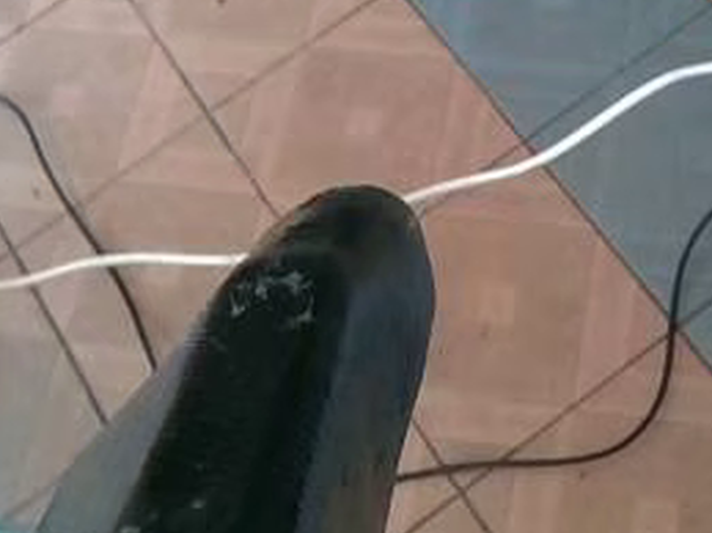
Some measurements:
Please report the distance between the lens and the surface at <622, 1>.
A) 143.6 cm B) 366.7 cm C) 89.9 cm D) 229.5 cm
C) 89.9 cm

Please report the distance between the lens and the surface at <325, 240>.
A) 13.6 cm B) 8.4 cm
B) 8.4 cm

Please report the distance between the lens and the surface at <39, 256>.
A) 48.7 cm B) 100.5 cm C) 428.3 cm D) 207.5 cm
B) 100.5 cm

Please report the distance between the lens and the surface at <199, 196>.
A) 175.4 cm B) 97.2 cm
B) 97.2 cm

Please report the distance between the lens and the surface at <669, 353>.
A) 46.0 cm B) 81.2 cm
B) 81.2 cm

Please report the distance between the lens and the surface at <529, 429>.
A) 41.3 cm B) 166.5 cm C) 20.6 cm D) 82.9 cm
D) 82.9 cm

